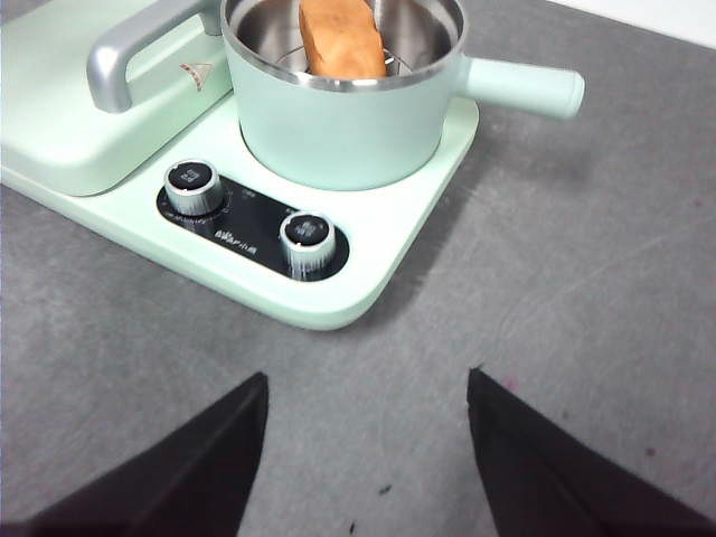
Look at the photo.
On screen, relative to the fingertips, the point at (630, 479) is lower.
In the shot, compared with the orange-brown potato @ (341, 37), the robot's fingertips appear lower.
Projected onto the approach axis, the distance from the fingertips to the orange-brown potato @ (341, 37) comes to 24.7 cm.
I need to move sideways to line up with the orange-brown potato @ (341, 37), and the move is 1.6 cm left.
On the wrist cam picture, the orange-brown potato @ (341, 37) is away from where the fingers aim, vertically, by 9.1 cm up.
